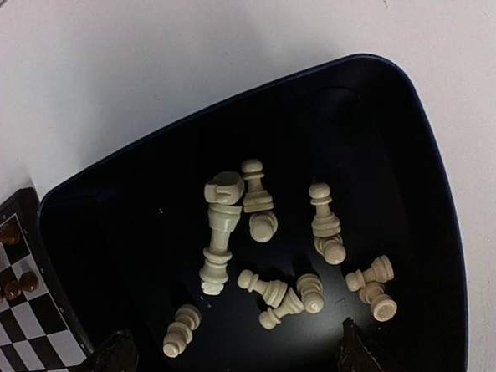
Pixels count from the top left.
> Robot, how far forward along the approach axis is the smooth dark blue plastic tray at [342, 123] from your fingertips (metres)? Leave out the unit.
0.093
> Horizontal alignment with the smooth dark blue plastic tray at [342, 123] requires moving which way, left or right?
right
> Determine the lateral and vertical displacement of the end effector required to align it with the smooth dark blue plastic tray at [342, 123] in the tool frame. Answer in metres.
0.061 right, 0.060 up
